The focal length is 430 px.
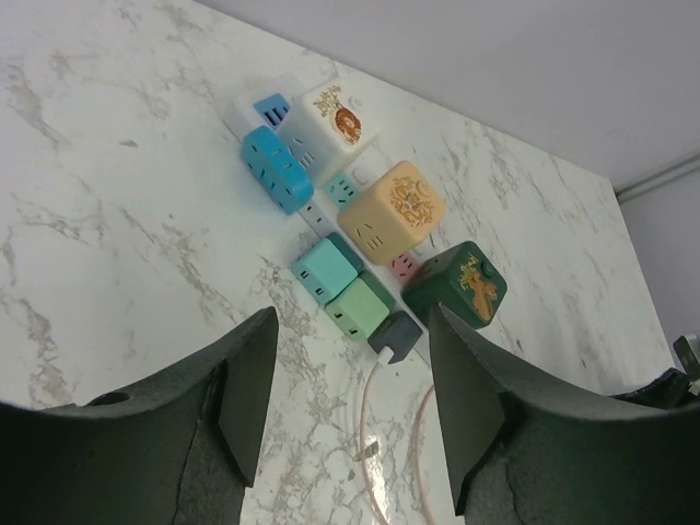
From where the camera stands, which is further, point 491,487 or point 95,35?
point 95,35

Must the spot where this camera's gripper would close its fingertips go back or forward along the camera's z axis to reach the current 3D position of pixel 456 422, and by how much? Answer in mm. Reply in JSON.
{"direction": "back", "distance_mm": 40}

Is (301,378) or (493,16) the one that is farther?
(493,16)

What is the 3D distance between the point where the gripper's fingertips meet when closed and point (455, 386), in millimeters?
49

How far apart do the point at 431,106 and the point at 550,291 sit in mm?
289

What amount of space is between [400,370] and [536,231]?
1.090 ft

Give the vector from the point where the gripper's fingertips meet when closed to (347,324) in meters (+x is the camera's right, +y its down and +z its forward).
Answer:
(-0.005, 0.030, 0.197)

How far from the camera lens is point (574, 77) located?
0.544 metres

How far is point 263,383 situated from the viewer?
125 mm

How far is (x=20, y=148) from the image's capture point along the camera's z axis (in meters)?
0.272

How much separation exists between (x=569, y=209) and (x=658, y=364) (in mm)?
281

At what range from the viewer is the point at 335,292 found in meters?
0.335

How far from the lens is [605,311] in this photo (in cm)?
62.7

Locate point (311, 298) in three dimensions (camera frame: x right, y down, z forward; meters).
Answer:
(-0.037, 0.028, 0.355)

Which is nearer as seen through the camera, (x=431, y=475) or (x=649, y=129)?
(x=431, y=475)

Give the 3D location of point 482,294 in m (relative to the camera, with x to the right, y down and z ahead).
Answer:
(0.100, 0.025, 0.337)

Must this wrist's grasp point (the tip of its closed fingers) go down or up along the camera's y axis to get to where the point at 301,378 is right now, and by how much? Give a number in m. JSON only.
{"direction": "down", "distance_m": 0.069}

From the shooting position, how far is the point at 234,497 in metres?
0.098

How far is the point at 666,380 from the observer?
0.375m

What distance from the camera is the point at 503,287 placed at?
0.355 m

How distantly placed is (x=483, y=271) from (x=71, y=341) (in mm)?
290

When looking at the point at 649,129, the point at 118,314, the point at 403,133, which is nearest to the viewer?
the point at 118,314

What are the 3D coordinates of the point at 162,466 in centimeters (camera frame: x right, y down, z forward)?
(-2.8, 3.0, 6.2)

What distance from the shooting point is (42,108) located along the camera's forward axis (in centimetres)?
28.8

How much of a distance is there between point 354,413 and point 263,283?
0.415ft

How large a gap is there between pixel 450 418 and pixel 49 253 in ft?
0.865

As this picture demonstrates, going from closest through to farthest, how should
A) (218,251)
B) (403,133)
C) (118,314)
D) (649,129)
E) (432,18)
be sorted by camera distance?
(118,314)
(218,251)
(432,18)
(403,133)
(649,129)
